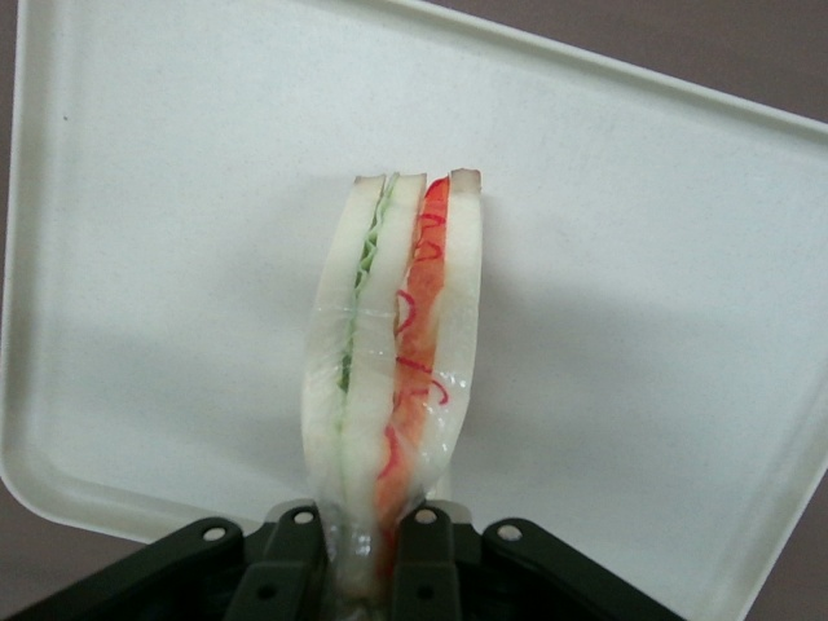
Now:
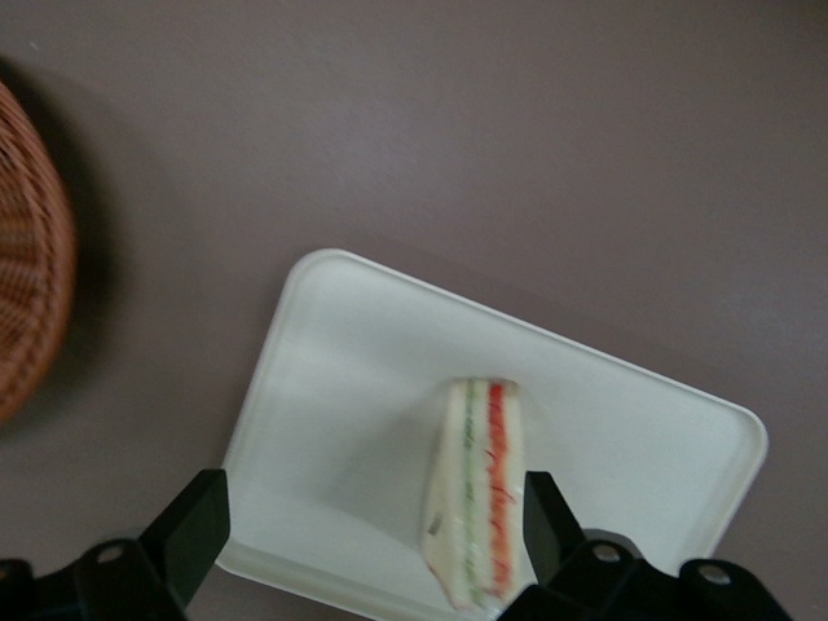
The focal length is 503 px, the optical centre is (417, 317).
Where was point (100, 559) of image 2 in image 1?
on the gripper
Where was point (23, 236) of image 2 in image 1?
out of view
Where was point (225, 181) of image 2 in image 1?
out of view
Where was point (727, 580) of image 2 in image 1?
on the gripper
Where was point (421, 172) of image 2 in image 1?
out of view
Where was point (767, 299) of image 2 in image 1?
out of view
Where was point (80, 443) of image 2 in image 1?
out of view
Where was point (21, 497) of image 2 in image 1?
out of view
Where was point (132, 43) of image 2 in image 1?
out of view
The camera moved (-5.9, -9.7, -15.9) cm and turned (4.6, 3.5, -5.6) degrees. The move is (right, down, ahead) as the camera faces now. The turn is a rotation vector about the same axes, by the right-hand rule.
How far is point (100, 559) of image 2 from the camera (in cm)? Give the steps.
Match in image 1: it moves with the camera, so can't triangulate
Depth ≈ 10.1 cm
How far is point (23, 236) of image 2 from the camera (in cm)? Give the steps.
Match in image 1: out of view, so can't triangulate
Depth ≈ 33.1 cm
